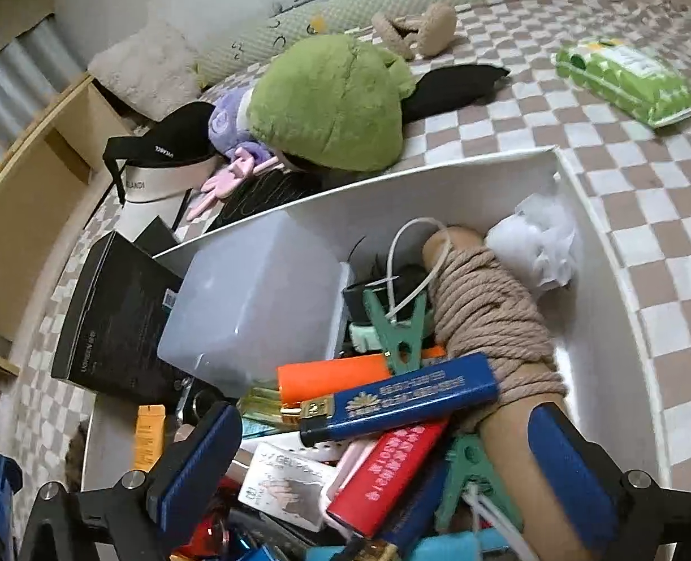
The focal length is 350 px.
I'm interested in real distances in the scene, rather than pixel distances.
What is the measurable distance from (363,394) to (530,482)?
0.07 meters

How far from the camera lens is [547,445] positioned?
0.09 m

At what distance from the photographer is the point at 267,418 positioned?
16.5 centimetres

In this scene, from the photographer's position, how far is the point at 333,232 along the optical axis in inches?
8.23

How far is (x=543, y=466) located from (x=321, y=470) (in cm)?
8.7

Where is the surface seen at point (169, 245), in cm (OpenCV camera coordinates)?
(-21.8, -4.6, 39.2)

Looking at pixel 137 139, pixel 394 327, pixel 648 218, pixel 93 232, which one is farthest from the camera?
pixel 93 232

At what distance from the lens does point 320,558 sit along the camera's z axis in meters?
0.10

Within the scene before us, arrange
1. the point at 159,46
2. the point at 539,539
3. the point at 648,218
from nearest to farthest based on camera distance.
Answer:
the point at 539,539 → the point at 648,218 → the point at 159,46

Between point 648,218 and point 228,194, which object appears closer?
point 648,218

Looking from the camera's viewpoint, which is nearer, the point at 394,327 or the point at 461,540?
the point at 461,540

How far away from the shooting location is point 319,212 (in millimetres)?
197

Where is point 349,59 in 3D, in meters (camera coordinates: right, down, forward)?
(-0.002, -0.221, 0.298)

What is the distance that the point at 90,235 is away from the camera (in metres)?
0.62

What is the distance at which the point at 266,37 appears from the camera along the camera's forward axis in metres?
0.77

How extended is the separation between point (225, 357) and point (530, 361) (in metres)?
0.14

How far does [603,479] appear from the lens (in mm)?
56

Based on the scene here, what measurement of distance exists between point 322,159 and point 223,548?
32.2 centimetres

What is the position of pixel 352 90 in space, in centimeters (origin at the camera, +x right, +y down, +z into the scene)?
(0.2, -18.2, 29.8)

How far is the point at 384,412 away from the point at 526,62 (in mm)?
524

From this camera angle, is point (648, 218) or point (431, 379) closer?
point (431, 379)

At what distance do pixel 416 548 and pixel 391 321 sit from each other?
3.98 inches

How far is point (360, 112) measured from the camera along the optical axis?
0.30 metres
